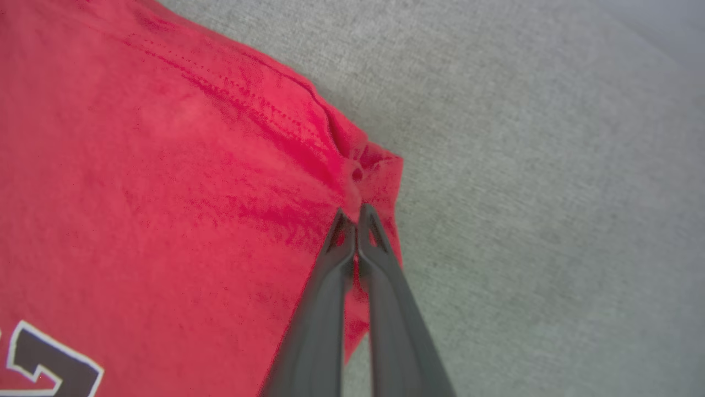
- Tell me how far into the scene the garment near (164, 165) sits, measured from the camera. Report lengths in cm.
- 11.3 cm
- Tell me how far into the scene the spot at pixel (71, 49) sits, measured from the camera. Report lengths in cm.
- 10.8 cm
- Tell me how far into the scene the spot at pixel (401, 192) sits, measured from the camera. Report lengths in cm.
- 12.1 cm
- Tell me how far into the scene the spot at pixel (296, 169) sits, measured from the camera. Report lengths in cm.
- 11.6 cm
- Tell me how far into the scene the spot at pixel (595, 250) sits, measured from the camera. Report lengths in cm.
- 13.7 cm
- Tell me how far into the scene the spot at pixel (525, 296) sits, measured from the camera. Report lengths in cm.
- 13.5 cm
